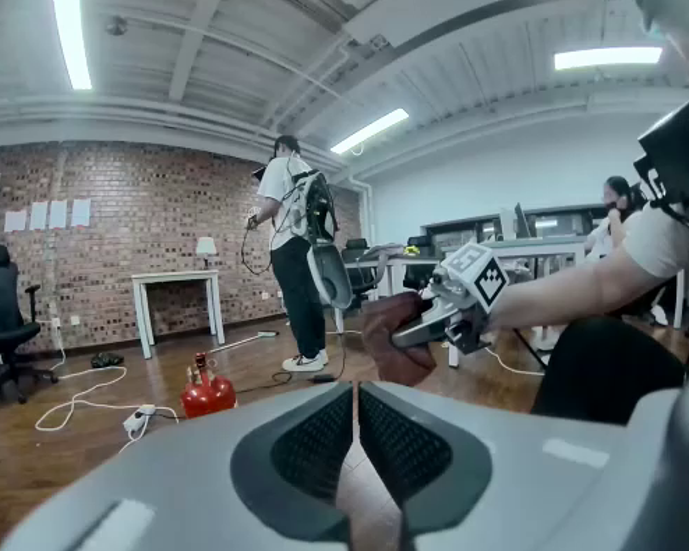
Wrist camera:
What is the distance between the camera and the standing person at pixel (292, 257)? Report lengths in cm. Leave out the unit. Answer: 115.4
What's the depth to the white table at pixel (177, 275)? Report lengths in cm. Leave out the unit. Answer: 151.4
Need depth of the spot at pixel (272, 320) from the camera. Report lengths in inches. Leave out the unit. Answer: 101.4
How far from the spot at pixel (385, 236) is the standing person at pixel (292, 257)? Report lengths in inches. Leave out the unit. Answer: 101.1
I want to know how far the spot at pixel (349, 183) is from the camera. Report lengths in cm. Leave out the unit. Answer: 351.7
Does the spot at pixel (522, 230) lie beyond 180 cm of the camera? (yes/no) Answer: no
